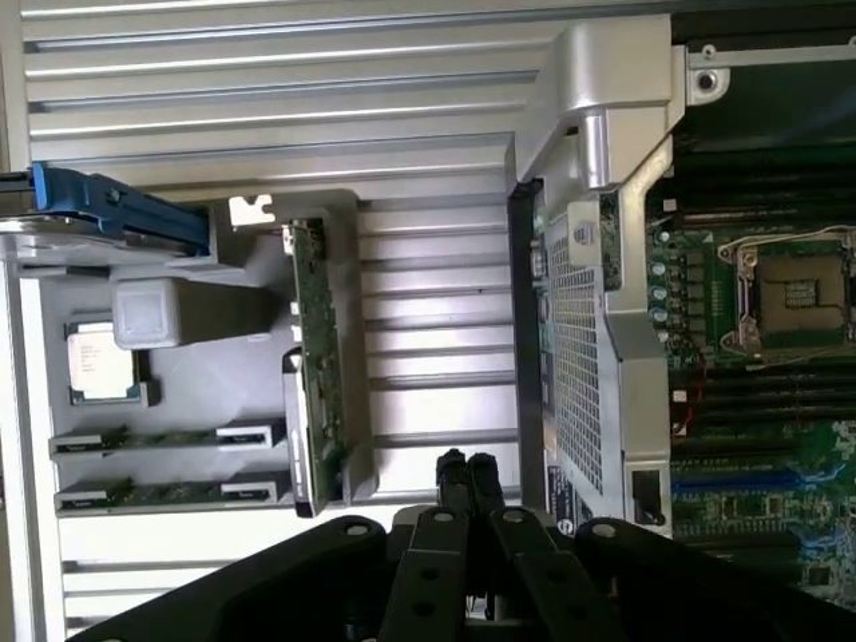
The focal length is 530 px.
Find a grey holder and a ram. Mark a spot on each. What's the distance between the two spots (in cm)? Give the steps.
Grey holder: at (202, 335), depth ≈ 23.6 cm
Ram: at (167, 439), depth ≈ 33.7 cm
Difference across the image ≈ 9.5 cm
Depth difference = 33.7 − 23.6 = 10.1 cm
Distance = √(difference across the image² + depth difference²) = √(9.5² + 10.1²) = 13.9 cm
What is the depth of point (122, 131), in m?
0.354
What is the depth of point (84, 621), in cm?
36.9
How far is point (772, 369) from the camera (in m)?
0.330
